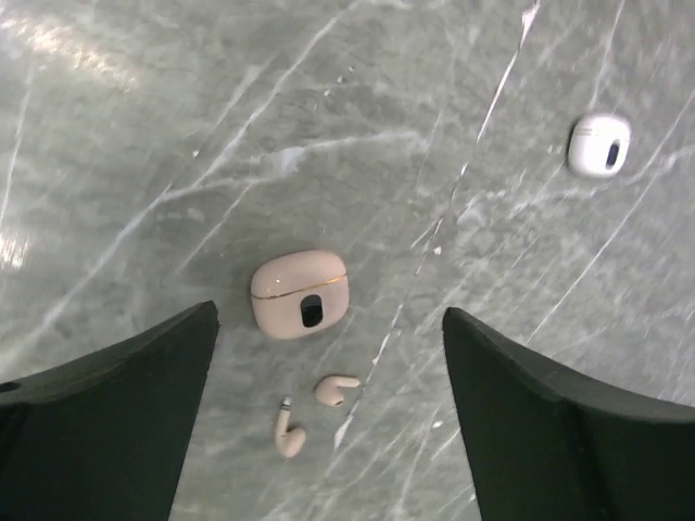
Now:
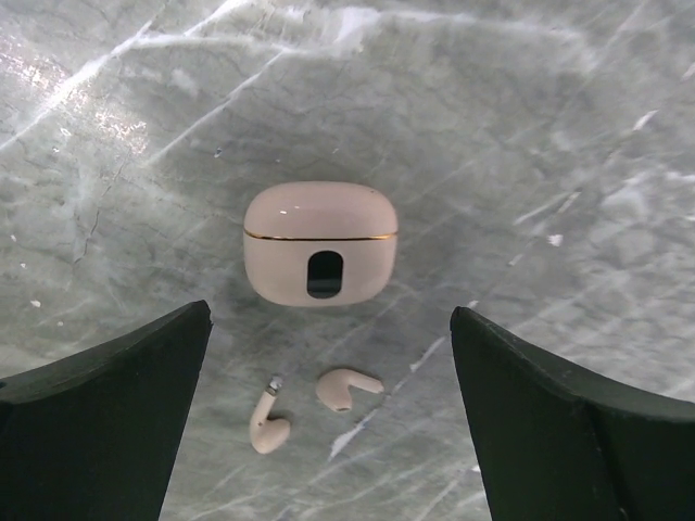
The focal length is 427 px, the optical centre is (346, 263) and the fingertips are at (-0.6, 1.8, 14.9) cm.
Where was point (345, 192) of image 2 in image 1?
[310, 256]
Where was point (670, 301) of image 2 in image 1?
[516, 269]
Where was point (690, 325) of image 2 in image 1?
[533, 280]
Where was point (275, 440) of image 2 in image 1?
[296, 444]
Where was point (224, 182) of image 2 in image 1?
[229, 271]
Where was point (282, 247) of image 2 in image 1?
[283, 300]
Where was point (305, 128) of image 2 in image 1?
[273, 223]
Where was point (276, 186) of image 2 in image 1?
[265, 263]
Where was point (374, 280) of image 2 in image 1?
[340, 307]
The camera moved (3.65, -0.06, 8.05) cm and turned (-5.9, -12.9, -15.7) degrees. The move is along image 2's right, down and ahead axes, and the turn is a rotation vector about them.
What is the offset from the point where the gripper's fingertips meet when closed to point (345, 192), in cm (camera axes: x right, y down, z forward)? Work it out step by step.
Same point in image 1: (310, 256)
Lens distortion: small
Corrected for the turn = (310, 256) rotated by (5.9, 12.9, 15.7) degrees = (415, 216)
Disparity in x = 415 - 345 = 70 px
Pixels from centre = 415 - 346 = 69 px
Depth = (focal length · move right - pixels from centre · move ahead) / disparity = (427 · 3.65 - 69 · 8.05) / 70 = (1558.55 - 555.45) / 70 = 1003.1 / 70 = 14.3 cm
Right of the camera = (x - centre x) · depth / focal length = (345 - 346) · 14.3 / 427 = 0.0 cm
Down from the camera = (y - centre y) · depth / focal length = (192 - 263) · 14.3 / 427 = -2.4 cm
From the fingertips = (right, down, depth) - fingertips = (0.0, -2.4, 14.3) - (-0.6, 1.8, 14.9) = (0.6, -4.2, -0.6) cm
Between the fingers? no
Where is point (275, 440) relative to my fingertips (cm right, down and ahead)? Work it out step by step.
Same point in image 1: (296, 444)
Lens distortion: small
Corrected for the turn = (296, 444) rotated by (5.9, 12.9, 15.7) degrees = (352, 386)
Disparity in x = 352 - 275 = 77 px
Pixels from centre = 352 - 346 = 6 px
Depth = (focal length · move right - pixels from centre · move ahead) / disparity = (427 · 3.65 - 6 · 8.05) / 77 = (1558.55 - 48.3) / 77 = 1510.25 / 77 = 19.6 cm
Right of the camera = (x - centre x) · depth / focal length = (275 - 346) · 19.6 / 427 = -3.3 cm
Down from the camera = (y - centre y) · depth / focal length = (440 - 263) · 19.6 / 427 = 8.1 cm
From the fingertips = (right, down, depth) - fingertips = (-3.3, 8.1, 19.6) - (-0.6, 1.8, 14.9) = (-2.7, 6.3, 4.7) cm
Between the fingers? no
